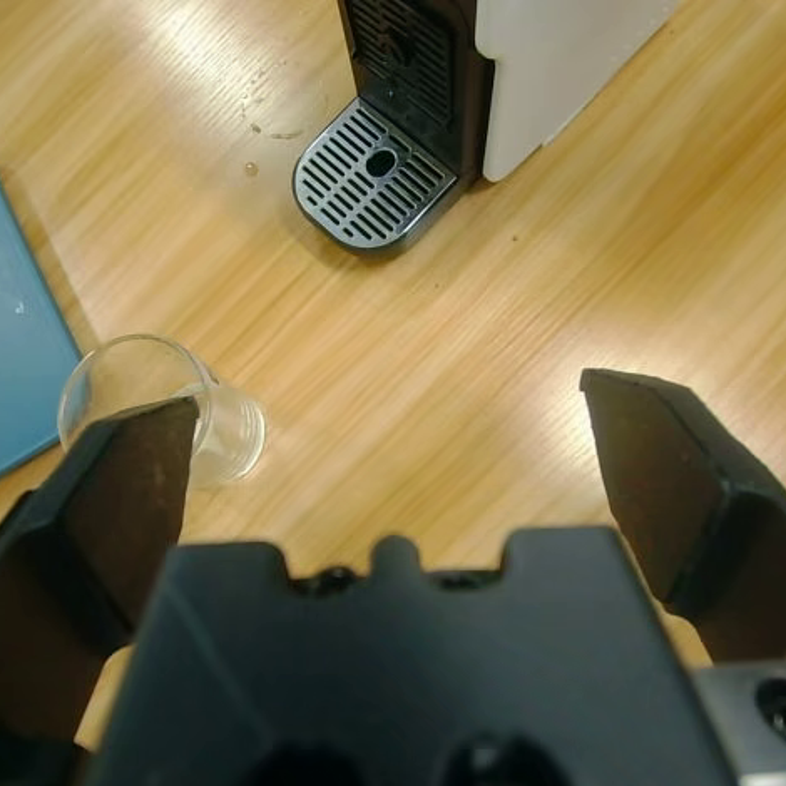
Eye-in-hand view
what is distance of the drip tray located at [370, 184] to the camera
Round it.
Looks like 29 centimetres.
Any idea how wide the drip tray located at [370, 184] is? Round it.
roughly 9 centimetres
